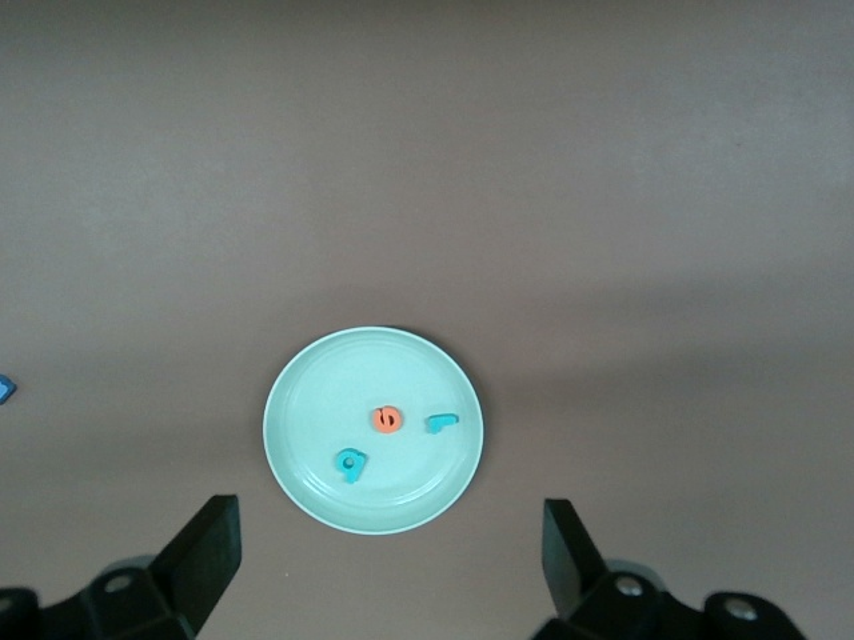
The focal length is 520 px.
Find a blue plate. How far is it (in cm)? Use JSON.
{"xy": [368, 480], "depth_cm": 49.4}
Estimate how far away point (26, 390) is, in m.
0.49
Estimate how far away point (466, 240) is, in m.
0.46
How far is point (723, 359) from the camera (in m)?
0.48
